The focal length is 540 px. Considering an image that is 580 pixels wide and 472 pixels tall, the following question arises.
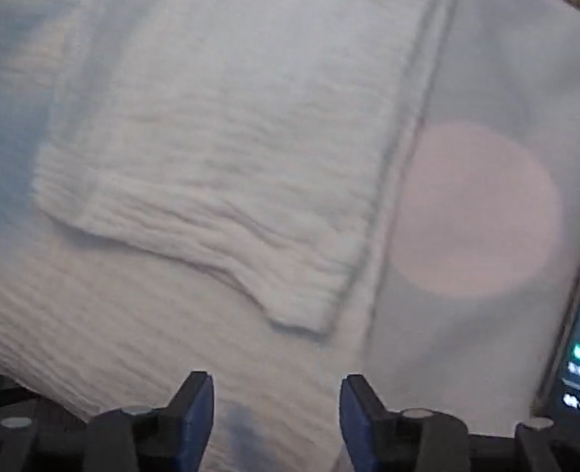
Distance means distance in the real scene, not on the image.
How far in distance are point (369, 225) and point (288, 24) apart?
9.7cm

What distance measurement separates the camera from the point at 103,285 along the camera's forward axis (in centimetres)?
20.9

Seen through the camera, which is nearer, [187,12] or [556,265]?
[556,265]

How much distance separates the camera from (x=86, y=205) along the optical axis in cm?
21.1

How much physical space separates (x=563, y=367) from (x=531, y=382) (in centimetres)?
1.3

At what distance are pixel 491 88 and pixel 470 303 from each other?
9.1 centimetres

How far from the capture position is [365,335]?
0.198 metres

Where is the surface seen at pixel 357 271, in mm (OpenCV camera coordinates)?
(25, 13, 203)

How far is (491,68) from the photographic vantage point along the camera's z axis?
0.219 m

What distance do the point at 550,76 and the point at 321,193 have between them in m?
0.115

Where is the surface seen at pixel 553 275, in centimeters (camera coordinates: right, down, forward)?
(10.1, 1.4, 19.6)

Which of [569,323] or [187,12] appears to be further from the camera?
[187,12]

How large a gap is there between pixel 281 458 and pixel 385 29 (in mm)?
179

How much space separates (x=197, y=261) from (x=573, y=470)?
0.522 ft

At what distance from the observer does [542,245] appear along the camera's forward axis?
0.199 m

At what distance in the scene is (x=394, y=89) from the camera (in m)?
0.219

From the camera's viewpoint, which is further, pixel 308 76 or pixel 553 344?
pixel 308 76

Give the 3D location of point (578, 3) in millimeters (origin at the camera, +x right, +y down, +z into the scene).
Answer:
(138, -113, 223)

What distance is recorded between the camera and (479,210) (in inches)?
8.05

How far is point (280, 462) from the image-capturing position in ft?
0.625

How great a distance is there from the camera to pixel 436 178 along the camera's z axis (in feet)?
0.686
